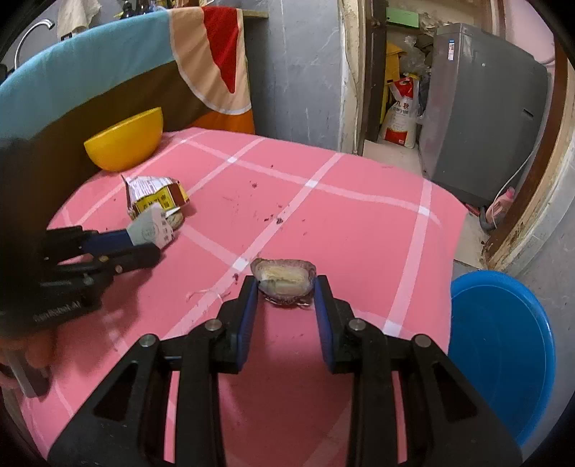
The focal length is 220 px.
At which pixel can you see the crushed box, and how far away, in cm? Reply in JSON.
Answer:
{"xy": [155, 195], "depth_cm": 16.1}

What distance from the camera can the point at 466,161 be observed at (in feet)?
2.251

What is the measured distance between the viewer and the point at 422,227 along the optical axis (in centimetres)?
14.0

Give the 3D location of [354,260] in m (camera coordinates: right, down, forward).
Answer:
(0.045, 0.020, 0.135)

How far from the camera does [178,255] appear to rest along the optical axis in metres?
0.156

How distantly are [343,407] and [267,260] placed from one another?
0.089 meters

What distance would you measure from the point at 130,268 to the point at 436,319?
7.92 inches

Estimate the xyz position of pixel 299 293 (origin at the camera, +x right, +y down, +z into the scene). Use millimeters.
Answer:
(8, 33, 110)

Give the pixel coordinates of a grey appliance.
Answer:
(482, 107)

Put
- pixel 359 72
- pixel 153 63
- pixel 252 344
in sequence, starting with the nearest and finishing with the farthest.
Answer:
pixel 252 344
pixel 153 63
pixel 359 72

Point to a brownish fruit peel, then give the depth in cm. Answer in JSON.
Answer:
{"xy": [284, 276], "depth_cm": 11.3}

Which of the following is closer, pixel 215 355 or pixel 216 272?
pixel 215 355

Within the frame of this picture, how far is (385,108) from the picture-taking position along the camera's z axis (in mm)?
1185

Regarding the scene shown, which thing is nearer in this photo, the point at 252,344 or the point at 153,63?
the point at 252,344

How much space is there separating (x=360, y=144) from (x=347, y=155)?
0.489 m

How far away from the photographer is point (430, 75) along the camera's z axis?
32.77 inches

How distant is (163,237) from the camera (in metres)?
0.159

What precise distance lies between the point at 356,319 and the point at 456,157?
1019 mm

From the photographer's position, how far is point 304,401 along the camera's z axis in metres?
0.080

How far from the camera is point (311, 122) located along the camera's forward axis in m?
0.602

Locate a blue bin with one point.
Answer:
(503,345)
